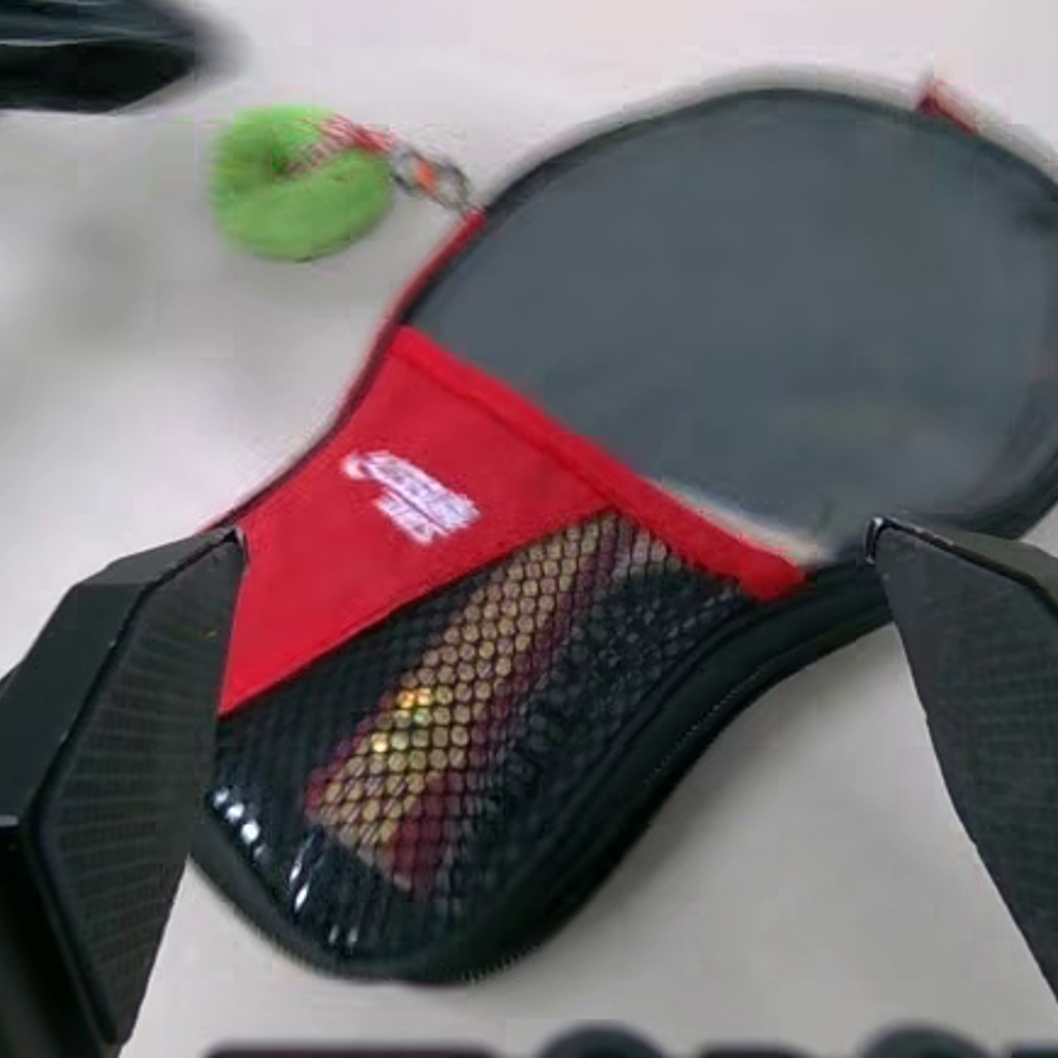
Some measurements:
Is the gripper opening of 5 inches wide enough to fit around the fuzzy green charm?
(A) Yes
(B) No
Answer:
(A)
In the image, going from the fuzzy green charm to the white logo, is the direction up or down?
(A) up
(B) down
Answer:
(B)
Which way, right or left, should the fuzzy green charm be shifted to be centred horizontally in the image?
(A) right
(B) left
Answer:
(A)
